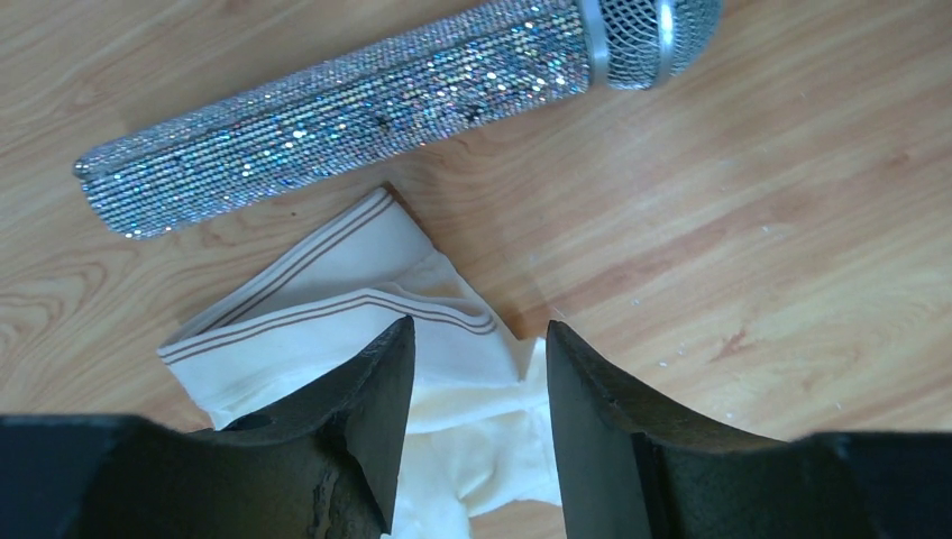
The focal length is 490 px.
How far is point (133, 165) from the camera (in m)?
0.169
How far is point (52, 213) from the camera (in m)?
0.211
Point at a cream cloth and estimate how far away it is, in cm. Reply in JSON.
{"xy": [365, 274], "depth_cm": 22.5}
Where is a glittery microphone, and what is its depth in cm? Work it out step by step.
Location: (520, 53)
Edge pixels: (383, 41), (415, 146)
Apparent size = sqrt((415 - 383)^2 + (146 - 41)^2) = 110 px
True size: about 3.6 cm
Depth = focal length * true size / apparent size = 490 * 3.6 / 110 = 16.0 cm
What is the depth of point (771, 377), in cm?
25.8
